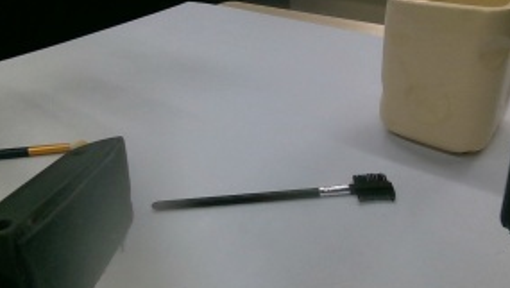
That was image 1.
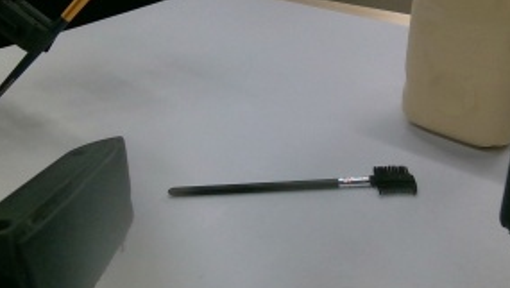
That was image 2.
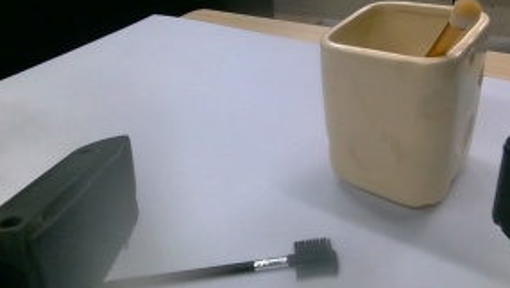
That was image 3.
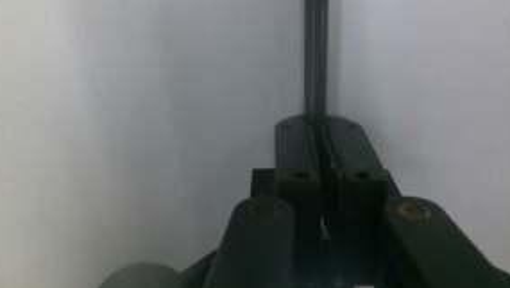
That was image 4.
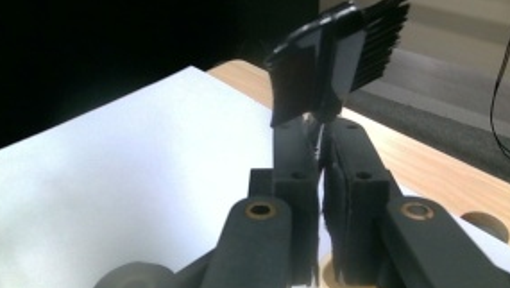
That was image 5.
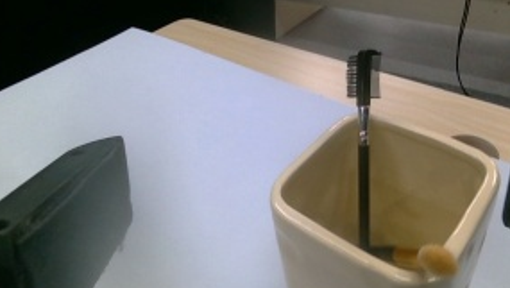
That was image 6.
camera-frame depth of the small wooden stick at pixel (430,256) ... 12 cm
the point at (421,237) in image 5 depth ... 6 cm
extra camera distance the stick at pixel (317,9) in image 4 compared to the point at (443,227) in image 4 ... 3 cm
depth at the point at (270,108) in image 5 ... 62 cm
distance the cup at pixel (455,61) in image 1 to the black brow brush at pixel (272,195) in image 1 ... 15 cm
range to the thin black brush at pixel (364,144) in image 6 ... 20 cm
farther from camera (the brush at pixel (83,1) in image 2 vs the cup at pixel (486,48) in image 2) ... The brush
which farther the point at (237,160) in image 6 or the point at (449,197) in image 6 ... The point at (237,160) in image 6
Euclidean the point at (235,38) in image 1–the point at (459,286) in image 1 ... 43 cm
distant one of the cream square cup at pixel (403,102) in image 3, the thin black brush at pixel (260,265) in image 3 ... The thin black brush
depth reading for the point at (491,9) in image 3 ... 126 cm
